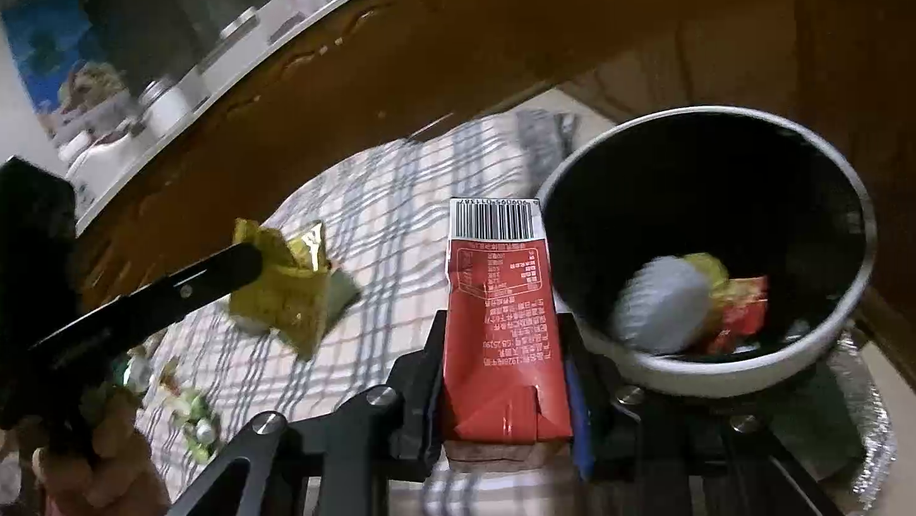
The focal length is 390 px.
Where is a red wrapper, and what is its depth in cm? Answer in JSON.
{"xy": [743, 313], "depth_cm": 26.3}
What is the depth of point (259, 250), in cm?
15.3
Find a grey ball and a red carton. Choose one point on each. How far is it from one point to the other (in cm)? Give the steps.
Grey ball: at (664, 307), depth ≈ 25.7 cm
Red carton: at (500, 325), depth ≈ 10.1 cm
Difference in the image plane ≈ 12.1 cm
Depth difference = 25.7 - 10.1 = 15.6 cm
Total distance = sqrt(difference in the image plane^2 + depth difference^2) = sqrt(12.1^2 + 15.6^2) = 19.7 cm
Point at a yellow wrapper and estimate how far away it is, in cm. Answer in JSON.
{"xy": [285, 294], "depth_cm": 15.9}
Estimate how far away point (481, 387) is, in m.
0.088
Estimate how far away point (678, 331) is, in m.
0.261
